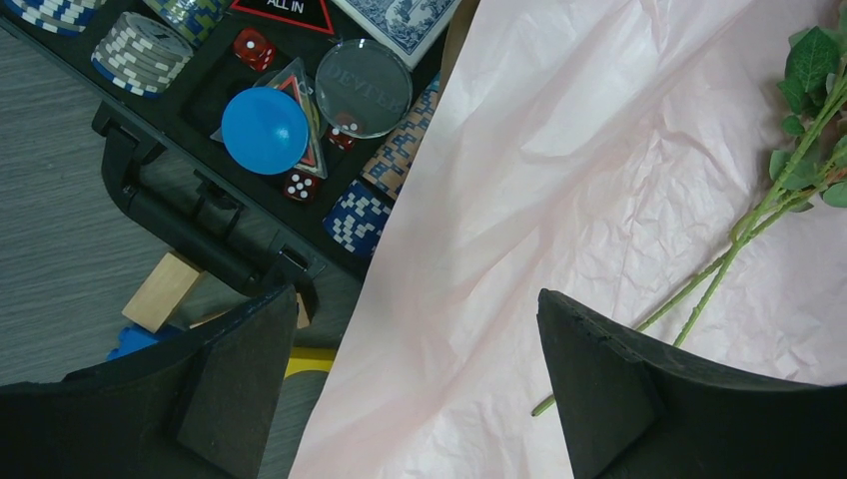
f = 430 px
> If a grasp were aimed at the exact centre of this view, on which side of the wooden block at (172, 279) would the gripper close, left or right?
Right.
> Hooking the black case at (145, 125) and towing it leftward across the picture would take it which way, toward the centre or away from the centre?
Away from the centre.
